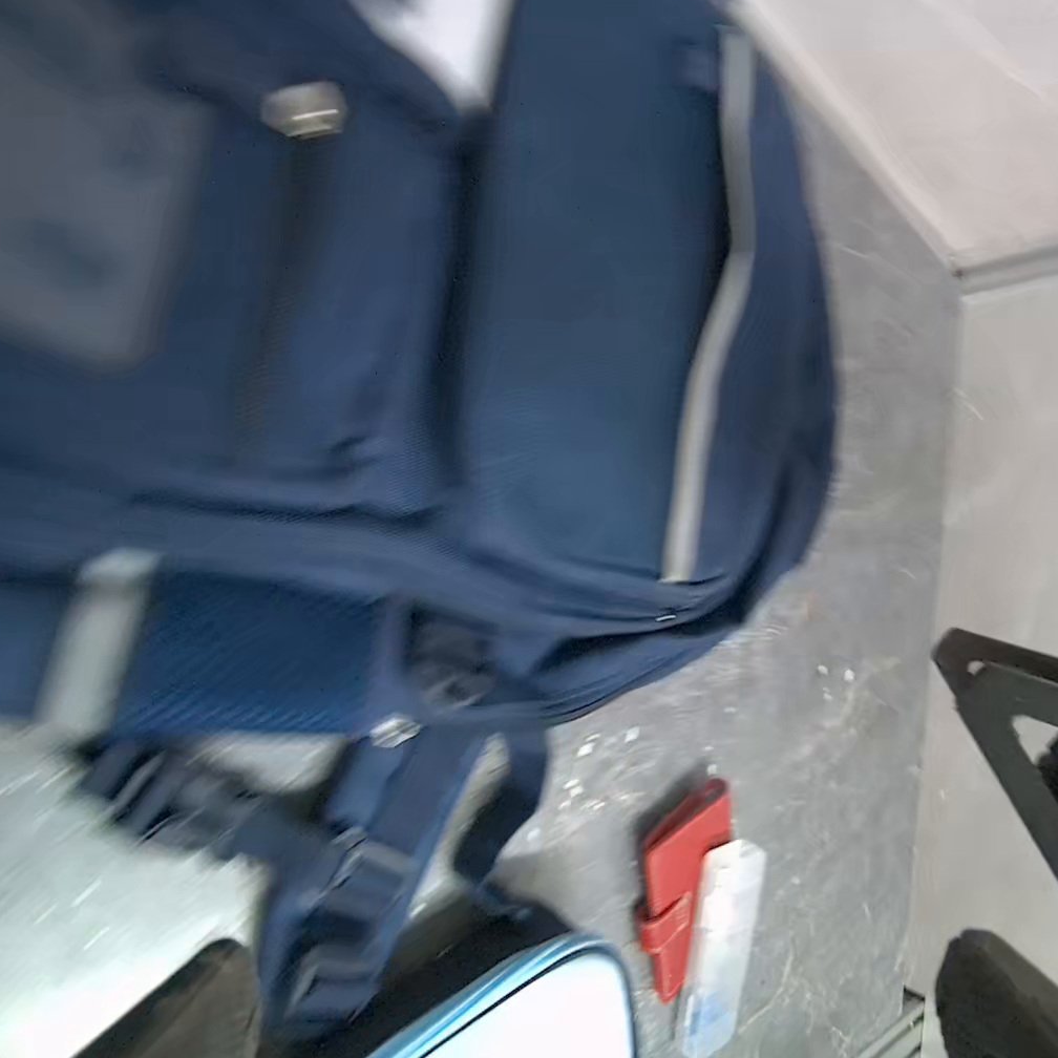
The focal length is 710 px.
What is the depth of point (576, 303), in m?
0.241
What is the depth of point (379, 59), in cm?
20.4
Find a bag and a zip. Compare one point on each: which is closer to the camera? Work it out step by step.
Bag: pixel (55, 278), depth ≈ 15.8 cm
Zip: pixel (307, 107), depth ≈ 18.9 cm
Comparison: 15.8 < 18.9
Answer: bag
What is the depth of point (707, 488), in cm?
29.2
